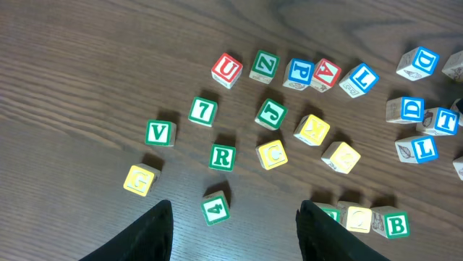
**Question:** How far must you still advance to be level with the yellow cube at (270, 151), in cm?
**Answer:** I'd say 18.0 centimetres.

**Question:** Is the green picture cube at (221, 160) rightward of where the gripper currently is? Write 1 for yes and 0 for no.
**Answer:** 0

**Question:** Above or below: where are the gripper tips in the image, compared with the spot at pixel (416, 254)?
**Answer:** The gripper tips appear above the spot at pixel (416, 254) in the image.

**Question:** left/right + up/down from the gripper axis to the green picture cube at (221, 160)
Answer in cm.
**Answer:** You'd move 1.5 centimetres to the left and 8.8 centimetres down.

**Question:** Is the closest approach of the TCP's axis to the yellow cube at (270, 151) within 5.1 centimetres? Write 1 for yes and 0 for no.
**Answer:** 0

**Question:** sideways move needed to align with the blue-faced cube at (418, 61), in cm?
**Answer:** Estimate: 24.3 centimetres to the right.

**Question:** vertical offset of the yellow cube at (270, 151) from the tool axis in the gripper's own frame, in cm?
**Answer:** For the arm to point straight at the yellow cube at (270, 151), its up/down shift in the end effector's frame is 7.9 centimetres down.

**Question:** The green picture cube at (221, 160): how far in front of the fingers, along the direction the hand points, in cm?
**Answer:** About 17.2 centimetres, forward only.

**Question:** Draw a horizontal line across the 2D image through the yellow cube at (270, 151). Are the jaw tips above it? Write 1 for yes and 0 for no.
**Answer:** 0.

